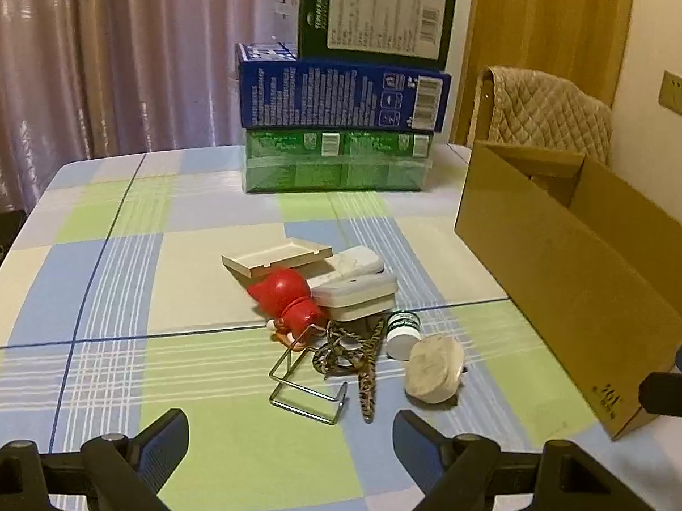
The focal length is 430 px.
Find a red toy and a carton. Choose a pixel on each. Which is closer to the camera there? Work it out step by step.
Red toy: pixel (284, 295), depth ≈ 35.9 cm
Carton: pixel (615, 285), depth ≈ 26.7 cm
Comparison: 26.7 < 35.9
Answer: carton
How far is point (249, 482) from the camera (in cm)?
26.6
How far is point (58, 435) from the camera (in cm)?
27.9
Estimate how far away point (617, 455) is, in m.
0.270
